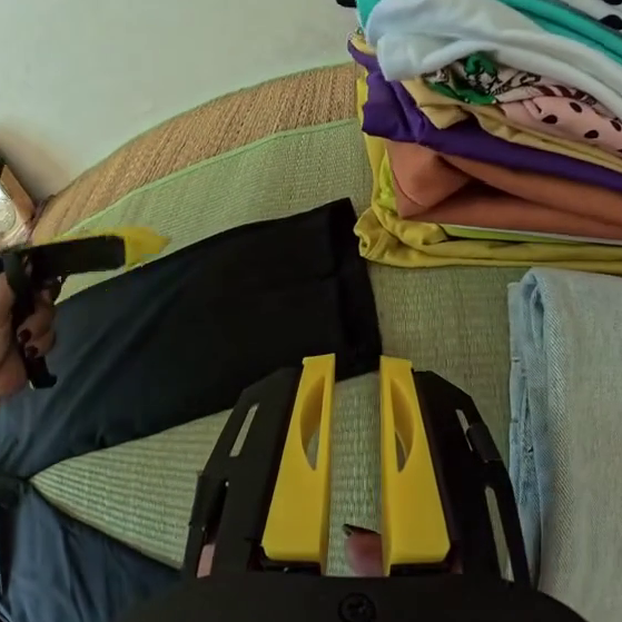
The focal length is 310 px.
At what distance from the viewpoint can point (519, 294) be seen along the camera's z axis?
0.165 metres

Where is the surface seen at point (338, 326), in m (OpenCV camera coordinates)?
(0.019, 0.011, 0.219)

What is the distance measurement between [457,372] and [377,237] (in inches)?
4.51

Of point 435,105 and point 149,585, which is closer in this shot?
point 435,105

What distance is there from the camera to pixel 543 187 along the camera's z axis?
0.136 metres

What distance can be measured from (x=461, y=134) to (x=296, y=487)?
16.6 centimetres

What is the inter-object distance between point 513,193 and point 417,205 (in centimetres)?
5.6

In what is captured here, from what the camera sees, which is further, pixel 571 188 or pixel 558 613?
pixel 571 188

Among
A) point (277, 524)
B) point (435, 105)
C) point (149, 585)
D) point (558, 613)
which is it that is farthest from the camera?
point (149, 585)

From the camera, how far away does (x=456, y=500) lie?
5.8cm

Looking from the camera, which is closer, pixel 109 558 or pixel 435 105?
pixel 435 105

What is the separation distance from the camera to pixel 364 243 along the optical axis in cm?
23.5

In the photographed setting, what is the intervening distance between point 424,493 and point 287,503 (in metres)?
0.033

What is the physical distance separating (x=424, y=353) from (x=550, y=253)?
12.0 cm

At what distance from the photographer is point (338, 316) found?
22.3cm

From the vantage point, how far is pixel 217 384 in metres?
0.240

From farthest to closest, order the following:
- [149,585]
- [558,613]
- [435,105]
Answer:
[149,585] → [435,105] → [558,613]

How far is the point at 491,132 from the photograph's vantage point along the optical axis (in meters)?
0.126

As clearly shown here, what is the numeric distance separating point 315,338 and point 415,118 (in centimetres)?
15.2

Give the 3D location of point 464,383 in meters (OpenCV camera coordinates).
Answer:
(0.099, 0.044, 0.181)

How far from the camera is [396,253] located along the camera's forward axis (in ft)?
0.745

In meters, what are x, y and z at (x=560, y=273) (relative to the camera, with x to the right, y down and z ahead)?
(0.129, -0.026, 0.132)

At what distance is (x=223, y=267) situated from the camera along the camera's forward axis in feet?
0.907
